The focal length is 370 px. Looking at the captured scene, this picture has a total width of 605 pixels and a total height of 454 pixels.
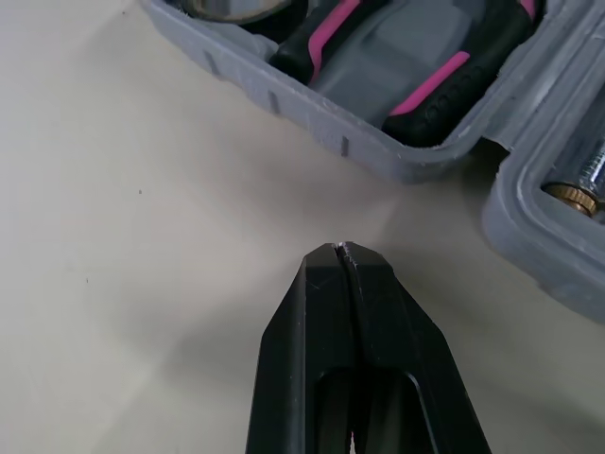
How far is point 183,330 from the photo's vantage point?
99mm

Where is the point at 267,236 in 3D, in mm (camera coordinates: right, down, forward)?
(-10, 4, 106)

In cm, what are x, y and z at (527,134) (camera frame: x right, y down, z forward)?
(5.3, -2.1, 8.7)

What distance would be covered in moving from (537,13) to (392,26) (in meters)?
0.040

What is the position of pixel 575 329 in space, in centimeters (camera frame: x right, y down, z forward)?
(6.5, 2.5, 8.6)

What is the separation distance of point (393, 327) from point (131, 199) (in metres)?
0.088

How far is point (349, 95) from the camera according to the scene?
10.8 cm

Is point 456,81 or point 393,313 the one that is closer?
point 393,313

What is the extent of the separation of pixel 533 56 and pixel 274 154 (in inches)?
2.94

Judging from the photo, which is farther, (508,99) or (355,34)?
(355,34)

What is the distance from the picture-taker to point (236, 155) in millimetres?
114

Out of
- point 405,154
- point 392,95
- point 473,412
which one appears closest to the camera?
point 473,412

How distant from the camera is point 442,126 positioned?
0.318 ft

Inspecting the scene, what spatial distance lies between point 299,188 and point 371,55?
46 millimetres

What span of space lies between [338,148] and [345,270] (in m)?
0.042

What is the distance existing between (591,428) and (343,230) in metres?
0.072

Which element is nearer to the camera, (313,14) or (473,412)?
(473,412)

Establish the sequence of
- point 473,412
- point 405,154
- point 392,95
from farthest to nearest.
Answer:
point 392,95 → point 405,154 → point 473,412

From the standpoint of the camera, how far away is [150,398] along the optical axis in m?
0.093

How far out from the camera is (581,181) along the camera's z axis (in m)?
0.085

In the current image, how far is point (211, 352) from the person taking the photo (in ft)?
0.315

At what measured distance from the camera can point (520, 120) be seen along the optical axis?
8.9 cm

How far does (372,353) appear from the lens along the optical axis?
2.30 inches
